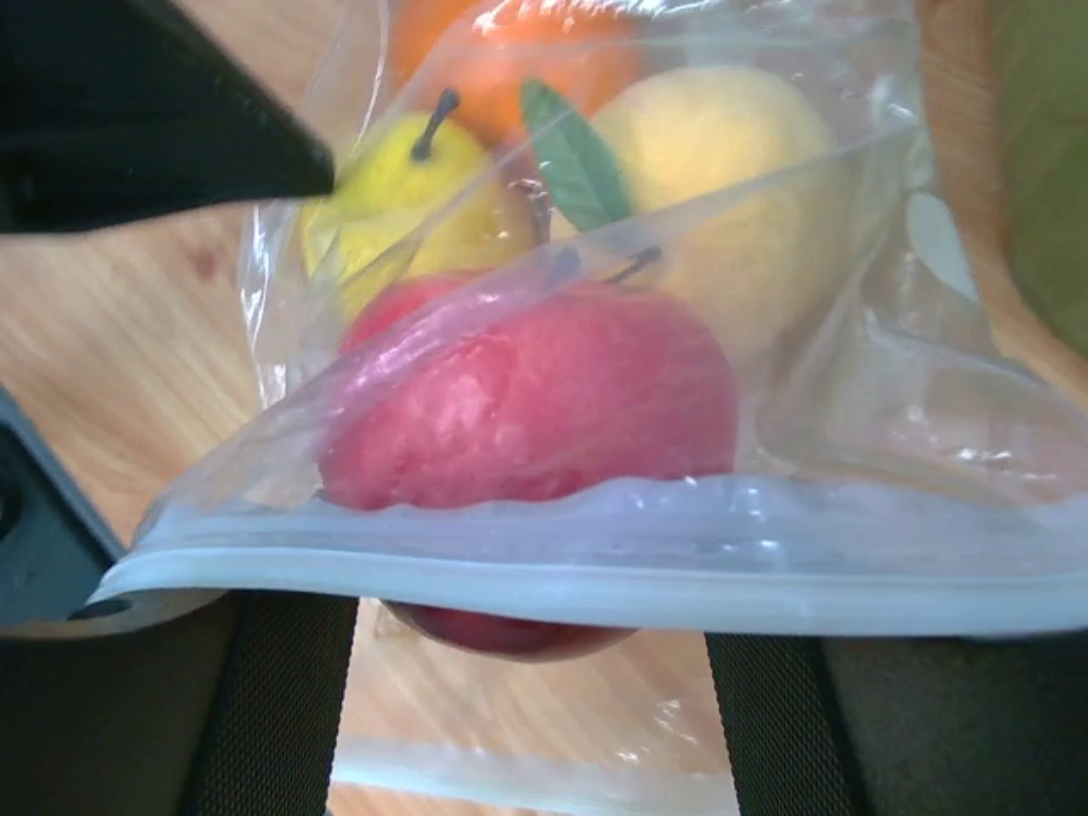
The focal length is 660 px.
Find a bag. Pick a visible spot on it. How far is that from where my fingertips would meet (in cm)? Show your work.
Where the fingertips would meet: pixel (531, 495), depth ≈ 14.9 cm
Bag: pixel (624, 352), depth ≈ 10.6 cm
Forward = object depth − fingertip depth = 10.6 − 14.9 = -4.3 cm
Right of the fingertips ≈ 1.5 cm
Down from the fingertips ≈ -2.9 cm
Distance = √(forward² + right² + down²) = √((-4.3)² + 1.5² + (-2.9)²) = 5.4 cm
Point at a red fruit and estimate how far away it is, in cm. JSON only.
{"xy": [602, 383], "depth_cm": 10.2}
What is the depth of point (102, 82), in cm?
14.5
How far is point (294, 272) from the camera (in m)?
0.272
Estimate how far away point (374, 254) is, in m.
0.202
